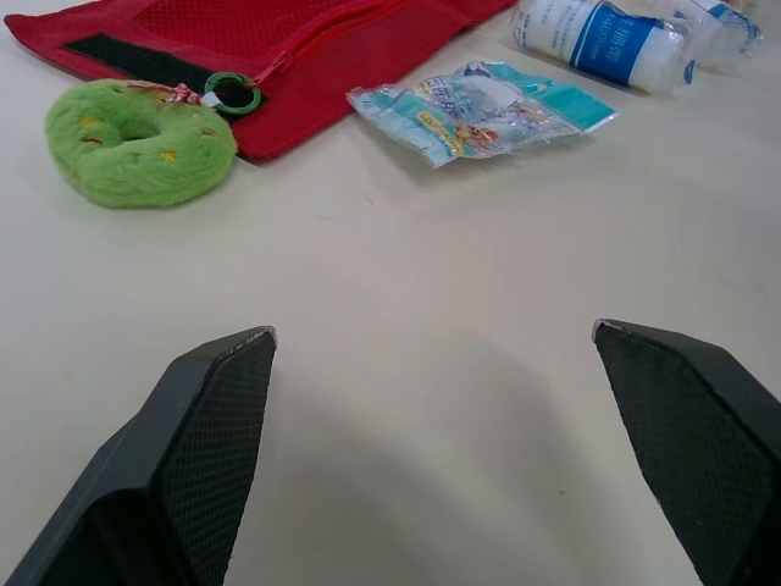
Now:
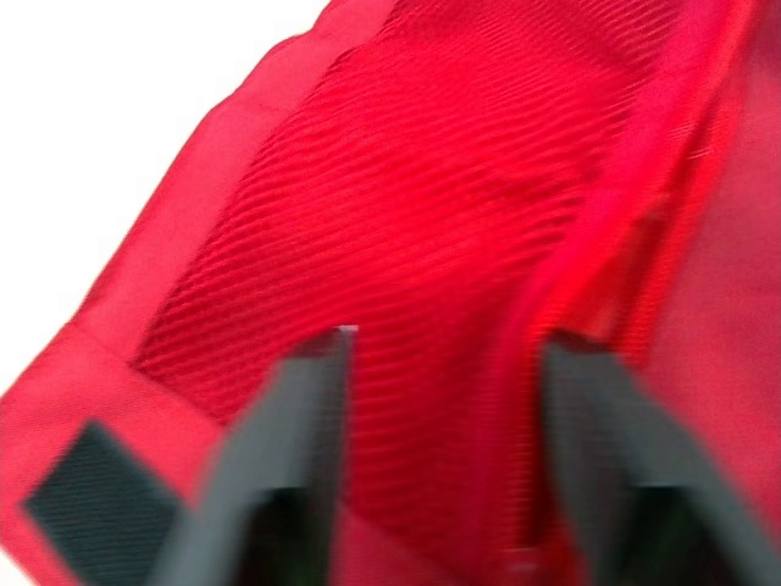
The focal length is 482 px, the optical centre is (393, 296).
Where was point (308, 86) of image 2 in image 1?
out of view
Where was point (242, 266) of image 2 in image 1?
out of view
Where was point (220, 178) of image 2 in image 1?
out of view
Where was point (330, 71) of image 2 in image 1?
out of view
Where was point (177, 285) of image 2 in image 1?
out of view
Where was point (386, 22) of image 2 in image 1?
out of view
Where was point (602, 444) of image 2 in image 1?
on the gripper
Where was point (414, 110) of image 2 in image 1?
out of view
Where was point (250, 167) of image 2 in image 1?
out of view
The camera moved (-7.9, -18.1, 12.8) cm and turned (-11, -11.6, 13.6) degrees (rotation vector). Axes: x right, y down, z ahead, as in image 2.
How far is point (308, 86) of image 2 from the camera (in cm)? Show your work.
In image 1: out of view, so can't triangulate
Estimated depth ≈ 14.4 cm
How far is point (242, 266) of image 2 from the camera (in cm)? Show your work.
In image 1: out of view, so can't triangulate
Estimated depth ≈ 12.2 cm
